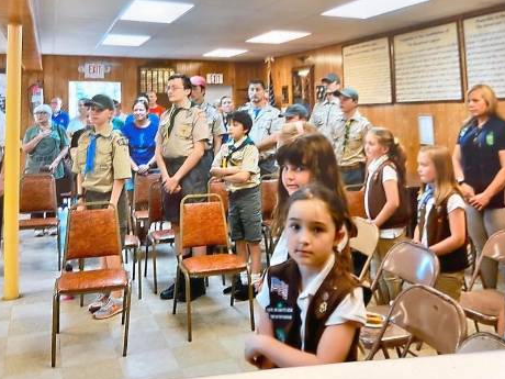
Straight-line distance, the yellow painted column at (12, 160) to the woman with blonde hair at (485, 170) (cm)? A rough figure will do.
379 centimetres.
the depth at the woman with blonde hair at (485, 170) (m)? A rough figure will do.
4.14 metres.
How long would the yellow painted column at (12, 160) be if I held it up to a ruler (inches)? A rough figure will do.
87 inches.
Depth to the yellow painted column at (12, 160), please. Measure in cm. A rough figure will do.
402 centimetres.
